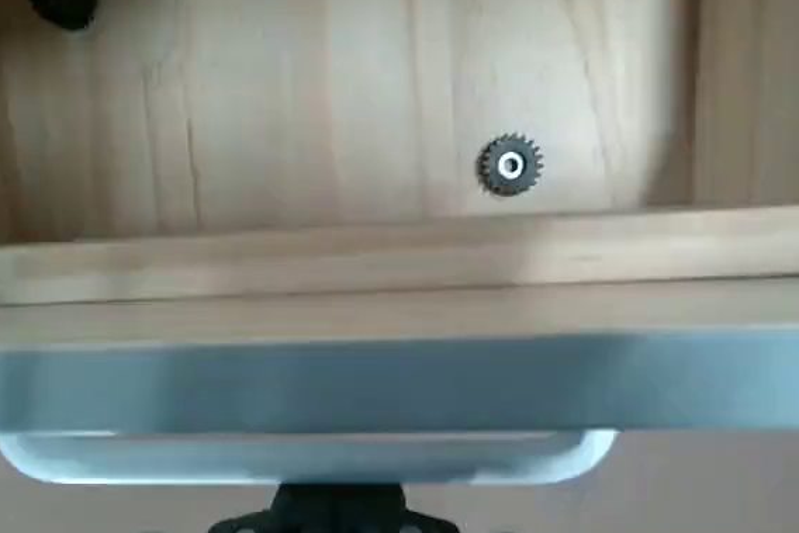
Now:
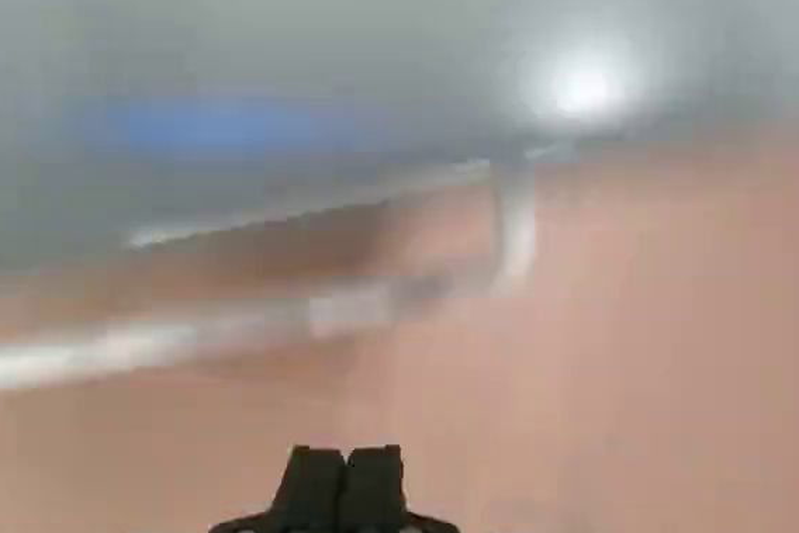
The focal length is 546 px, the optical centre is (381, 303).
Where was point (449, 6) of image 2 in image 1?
out of view
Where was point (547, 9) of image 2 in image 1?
out of view
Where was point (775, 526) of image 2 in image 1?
[774, 510]
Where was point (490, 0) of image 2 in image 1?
out of view
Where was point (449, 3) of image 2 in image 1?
out of view
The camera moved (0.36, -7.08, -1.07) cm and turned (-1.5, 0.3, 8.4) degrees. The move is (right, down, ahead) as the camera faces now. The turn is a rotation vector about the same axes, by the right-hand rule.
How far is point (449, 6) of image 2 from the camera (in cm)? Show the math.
In image 1: out of view, so can't triangulate
Depth ≈ 34.9 cm
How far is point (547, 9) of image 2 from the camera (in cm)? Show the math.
In image 1: out of view, so can't triangulate
Depth ≈ 34.4 cm
